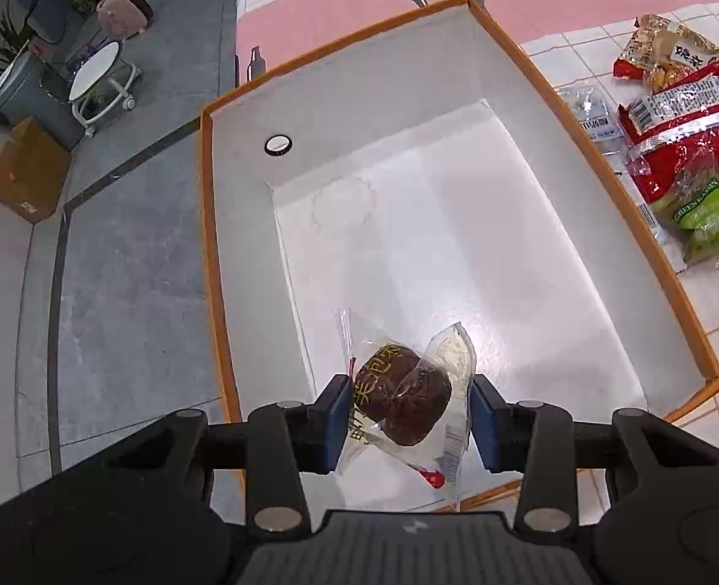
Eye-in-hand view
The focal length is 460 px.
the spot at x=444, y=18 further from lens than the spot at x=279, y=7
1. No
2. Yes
1
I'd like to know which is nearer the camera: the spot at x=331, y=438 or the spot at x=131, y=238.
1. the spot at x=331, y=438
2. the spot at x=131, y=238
1
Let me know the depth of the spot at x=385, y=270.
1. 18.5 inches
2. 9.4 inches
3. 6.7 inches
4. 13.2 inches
4
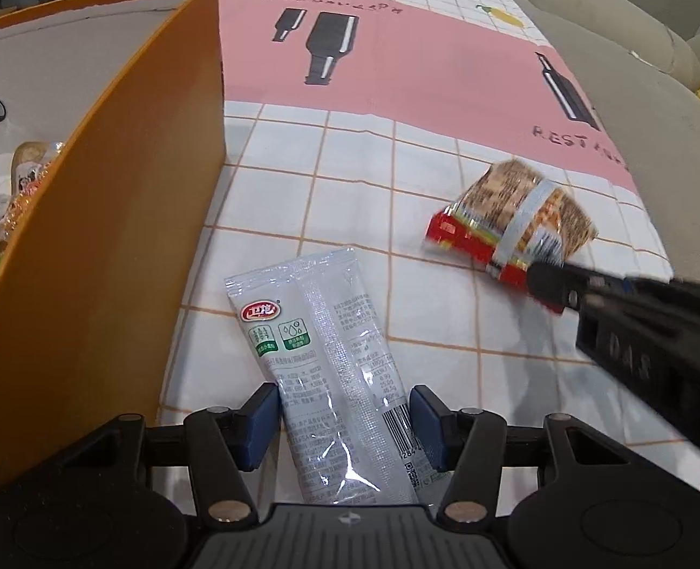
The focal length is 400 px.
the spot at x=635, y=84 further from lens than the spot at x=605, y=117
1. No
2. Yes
2
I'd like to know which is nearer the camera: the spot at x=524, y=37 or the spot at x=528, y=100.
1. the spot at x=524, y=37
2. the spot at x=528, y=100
2
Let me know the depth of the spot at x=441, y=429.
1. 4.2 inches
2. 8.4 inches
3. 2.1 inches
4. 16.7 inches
1
